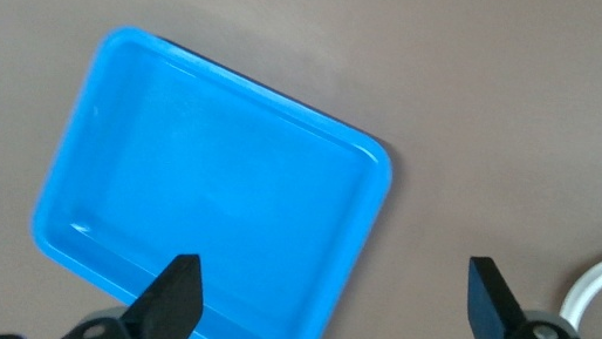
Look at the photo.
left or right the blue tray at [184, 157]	left
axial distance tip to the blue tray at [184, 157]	32 cm
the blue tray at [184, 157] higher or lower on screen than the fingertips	higher
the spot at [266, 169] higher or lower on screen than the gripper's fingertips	higher
